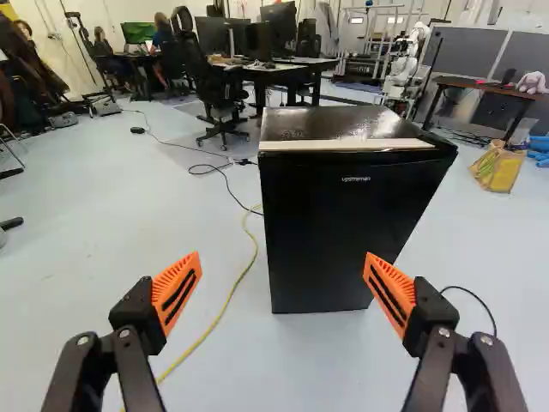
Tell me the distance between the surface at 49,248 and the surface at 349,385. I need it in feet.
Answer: 6.0 ft
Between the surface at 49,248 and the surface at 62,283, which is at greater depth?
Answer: the surface at 49,248
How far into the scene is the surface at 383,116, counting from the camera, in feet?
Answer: 2.2 ft
